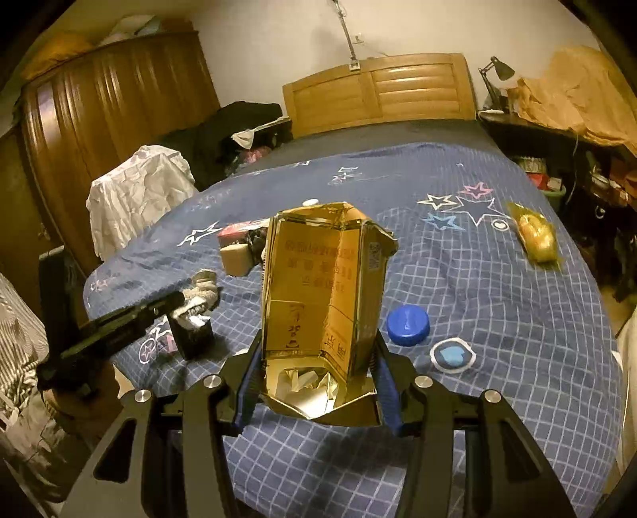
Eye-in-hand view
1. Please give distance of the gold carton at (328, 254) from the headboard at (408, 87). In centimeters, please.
Approximately 183.4 centimeters.
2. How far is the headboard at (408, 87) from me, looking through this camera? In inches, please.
Somewhere near 49.9 inches.
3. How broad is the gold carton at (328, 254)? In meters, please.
0.048 meters or so.
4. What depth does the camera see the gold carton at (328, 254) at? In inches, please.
4.0 inches, roughly.
